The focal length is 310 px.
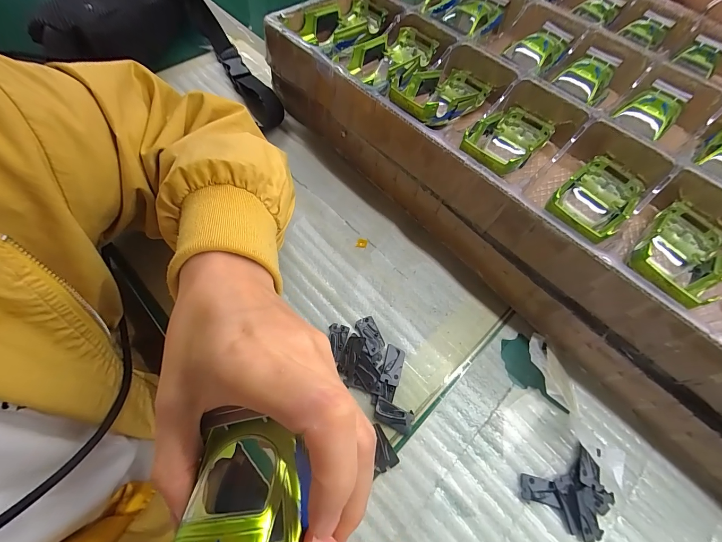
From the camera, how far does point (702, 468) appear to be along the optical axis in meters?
0.240

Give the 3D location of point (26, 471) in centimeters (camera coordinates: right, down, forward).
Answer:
(-19.6, 11.7, 18.2)

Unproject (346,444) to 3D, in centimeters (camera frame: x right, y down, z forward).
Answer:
(-0.4, 5.2, 9.3)

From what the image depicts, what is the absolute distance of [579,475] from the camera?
0.235m

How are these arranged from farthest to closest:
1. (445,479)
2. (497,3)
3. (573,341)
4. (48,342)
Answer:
(497,3)
(573,341)
(445,479)
(48,342)

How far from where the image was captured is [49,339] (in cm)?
19.2

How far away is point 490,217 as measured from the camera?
0.264 metres

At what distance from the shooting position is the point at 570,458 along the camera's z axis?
0.806ft

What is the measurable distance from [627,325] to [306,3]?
444mm

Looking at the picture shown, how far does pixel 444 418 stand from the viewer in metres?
0.256

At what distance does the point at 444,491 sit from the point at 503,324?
0.498 ft

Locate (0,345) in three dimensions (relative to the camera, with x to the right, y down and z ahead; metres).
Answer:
(-0.189, 0.039, 0.163)

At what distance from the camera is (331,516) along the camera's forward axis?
0.092 meters

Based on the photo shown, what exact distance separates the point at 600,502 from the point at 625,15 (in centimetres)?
58.5

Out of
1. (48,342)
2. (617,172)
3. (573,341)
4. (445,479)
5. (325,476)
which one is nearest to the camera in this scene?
(325,476)

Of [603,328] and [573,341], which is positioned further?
[573,341]

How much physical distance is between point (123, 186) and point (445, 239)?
0.909ft

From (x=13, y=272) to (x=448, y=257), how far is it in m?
0.325

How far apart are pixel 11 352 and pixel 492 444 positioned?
0.319 m

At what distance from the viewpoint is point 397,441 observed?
0.819 ft

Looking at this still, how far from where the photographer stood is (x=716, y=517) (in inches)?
9.27

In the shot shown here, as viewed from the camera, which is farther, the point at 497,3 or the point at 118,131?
the point at 497,3

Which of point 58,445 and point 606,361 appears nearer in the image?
point 58,445
